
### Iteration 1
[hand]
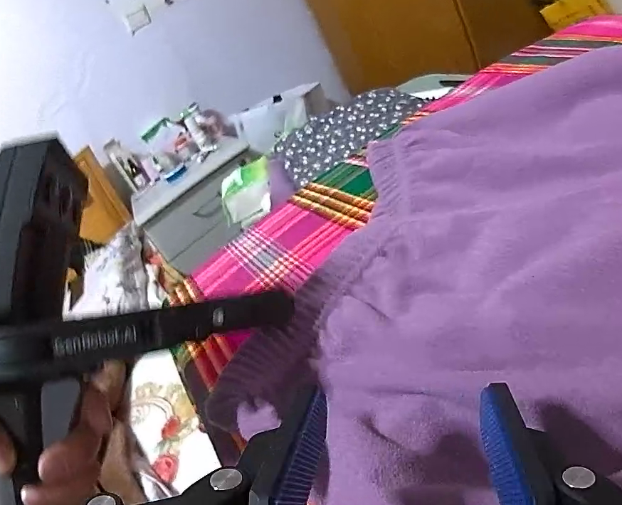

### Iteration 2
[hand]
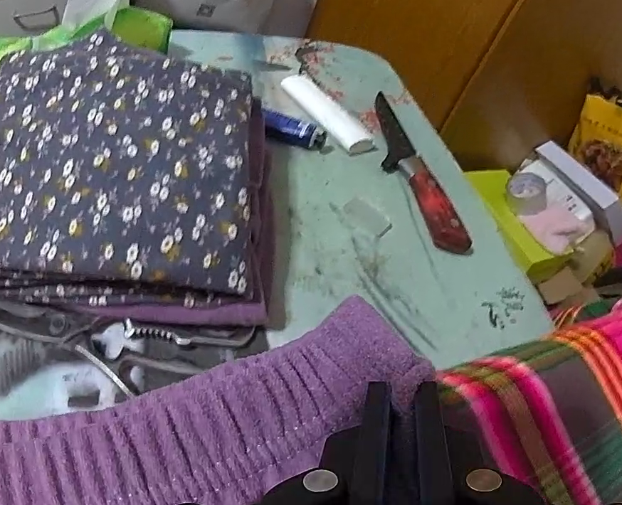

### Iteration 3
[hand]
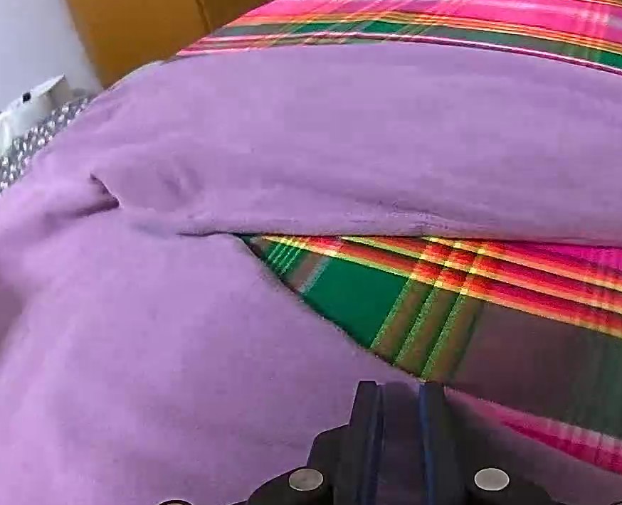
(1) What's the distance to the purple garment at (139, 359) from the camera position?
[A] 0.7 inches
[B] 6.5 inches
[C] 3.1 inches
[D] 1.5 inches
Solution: [B] 6.5 inches
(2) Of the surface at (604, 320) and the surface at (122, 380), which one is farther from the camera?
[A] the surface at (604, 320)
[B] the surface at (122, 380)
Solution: [B] the surface at (122, 380)
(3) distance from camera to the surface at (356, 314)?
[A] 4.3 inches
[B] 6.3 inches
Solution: [B] 6.3 inches
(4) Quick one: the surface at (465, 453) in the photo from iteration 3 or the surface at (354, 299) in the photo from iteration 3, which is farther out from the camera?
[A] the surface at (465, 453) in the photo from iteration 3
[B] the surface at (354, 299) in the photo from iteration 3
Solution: [B] the surface at (354, 299) in the photo from iteration 3
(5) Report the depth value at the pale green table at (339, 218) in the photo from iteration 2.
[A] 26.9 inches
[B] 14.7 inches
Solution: [B] 14.7 inches
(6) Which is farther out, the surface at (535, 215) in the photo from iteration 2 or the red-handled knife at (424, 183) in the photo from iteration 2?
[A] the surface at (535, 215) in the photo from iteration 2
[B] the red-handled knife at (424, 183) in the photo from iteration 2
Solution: [A] the surface at (535, 215) in the photo from iteration 2
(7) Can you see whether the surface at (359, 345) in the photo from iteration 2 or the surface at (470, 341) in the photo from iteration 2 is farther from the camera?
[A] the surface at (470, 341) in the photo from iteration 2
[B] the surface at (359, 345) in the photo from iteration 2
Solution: [A] the surface at (470, 341) in the photo from iteration 2
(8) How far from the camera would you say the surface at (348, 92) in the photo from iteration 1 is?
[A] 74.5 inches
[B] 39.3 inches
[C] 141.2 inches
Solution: [A] 74.5 inches
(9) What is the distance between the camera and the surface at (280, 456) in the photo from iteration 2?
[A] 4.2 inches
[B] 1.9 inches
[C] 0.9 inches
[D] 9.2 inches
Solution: [A] 4.2 inches
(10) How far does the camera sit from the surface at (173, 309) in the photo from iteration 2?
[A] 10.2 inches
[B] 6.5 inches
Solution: [A] 10.2 inches
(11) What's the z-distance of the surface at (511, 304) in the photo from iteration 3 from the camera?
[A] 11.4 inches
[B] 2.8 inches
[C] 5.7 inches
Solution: [C] 5.7 inches
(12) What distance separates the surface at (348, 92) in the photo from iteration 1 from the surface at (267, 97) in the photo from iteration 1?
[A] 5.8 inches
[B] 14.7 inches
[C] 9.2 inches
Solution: [B] 14.7 inches
